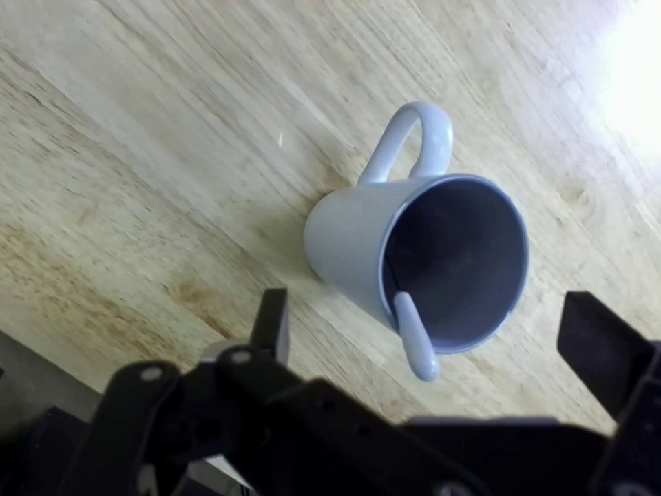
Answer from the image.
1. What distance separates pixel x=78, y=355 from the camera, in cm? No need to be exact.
30 centimeters, roughly.
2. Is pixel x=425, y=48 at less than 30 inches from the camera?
Yes.
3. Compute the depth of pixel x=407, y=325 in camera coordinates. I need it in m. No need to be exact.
0.21 meters from the camera.
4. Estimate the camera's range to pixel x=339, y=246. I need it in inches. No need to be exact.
It's about 11 inches away.
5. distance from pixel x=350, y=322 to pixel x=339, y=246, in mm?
approx 106 millimeters
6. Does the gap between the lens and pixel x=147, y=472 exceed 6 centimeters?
Yes.
